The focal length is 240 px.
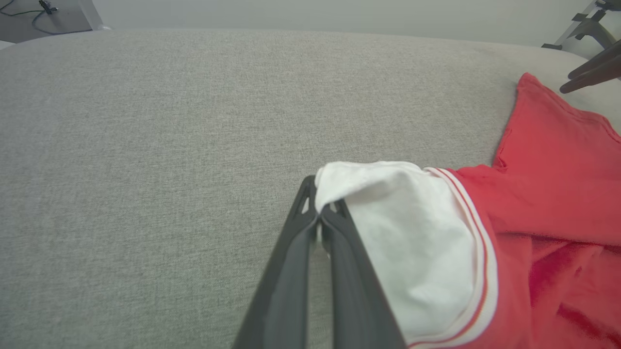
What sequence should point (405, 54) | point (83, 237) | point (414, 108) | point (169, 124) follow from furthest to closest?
point (405, 54), point (414, 108), point (169, 124), point (83, 237)

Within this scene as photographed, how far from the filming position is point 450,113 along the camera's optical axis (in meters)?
0.237

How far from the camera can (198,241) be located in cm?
14.1

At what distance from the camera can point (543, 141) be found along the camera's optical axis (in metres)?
0.235

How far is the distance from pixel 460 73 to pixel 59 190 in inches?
15.69

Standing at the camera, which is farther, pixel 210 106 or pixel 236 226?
pixel 210 106

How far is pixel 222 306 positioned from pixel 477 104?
297 millimetres

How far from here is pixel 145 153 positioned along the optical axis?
6.65 inches

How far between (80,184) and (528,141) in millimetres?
382

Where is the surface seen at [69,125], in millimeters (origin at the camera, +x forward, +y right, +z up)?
(177, -189, 34)

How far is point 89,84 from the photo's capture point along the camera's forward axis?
20.4 centimetres

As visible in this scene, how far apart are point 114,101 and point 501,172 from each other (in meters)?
0.334

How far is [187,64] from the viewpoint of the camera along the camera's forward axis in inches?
9.15

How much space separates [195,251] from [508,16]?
78.7cm

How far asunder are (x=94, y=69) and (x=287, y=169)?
216mm

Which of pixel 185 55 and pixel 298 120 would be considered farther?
pixel 185 55

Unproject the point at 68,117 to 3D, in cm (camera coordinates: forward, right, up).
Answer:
(18.1, -19.4, 4.1)

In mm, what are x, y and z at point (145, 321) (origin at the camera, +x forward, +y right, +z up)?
(117, -85, -79)

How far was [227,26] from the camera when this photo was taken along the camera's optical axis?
1.555 ft

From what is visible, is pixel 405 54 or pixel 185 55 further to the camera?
pixel 405 54

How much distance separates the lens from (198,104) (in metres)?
0.202

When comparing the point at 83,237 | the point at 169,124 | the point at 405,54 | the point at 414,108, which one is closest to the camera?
the point at 83,237

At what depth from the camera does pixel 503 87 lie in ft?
0.932
